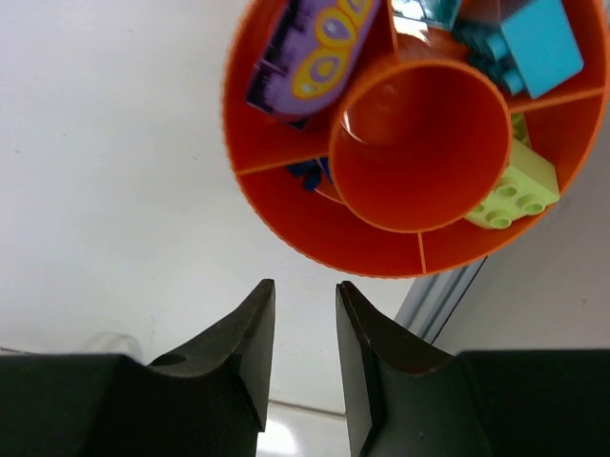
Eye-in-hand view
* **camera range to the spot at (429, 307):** 13 inches
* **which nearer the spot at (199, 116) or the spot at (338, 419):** The spot at (199, 116)
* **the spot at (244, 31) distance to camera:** 5 inches
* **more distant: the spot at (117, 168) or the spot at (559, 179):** The spot at (117, 168)
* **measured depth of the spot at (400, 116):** 8 inches
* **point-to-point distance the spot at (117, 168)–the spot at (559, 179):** 11 inches
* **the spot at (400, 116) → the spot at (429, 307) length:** 8 inches
